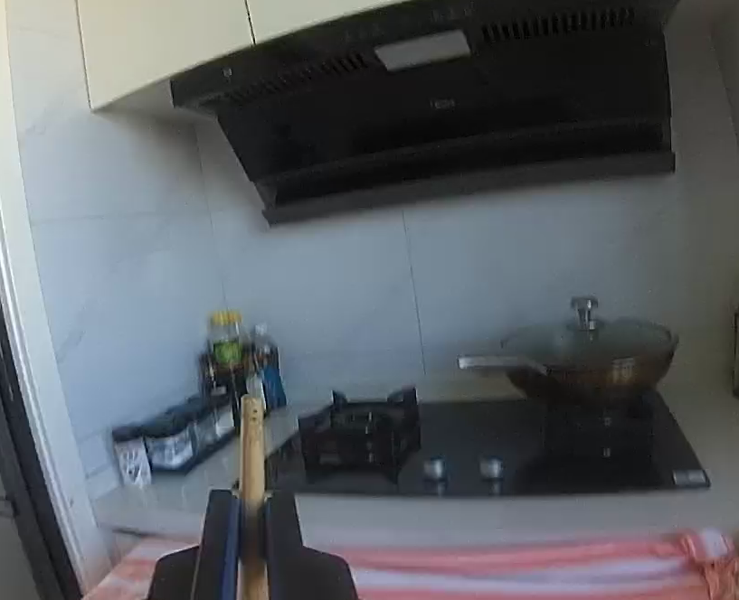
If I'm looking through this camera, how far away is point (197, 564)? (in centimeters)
That's 8.6 centimeters.
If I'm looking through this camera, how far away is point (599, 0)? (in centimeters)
That's 70.8 centimeters.
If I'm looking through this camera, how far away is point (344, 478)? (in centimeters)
That's 86.5 centimeters.
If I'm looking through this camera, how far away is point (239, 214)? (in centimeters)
That's 134.0 centimeters.
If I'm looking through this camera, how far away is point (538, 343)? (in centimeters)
That's 85.5 centimeters.
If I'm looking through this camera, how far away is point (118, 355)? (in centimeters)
That's 98.3 centimeters.
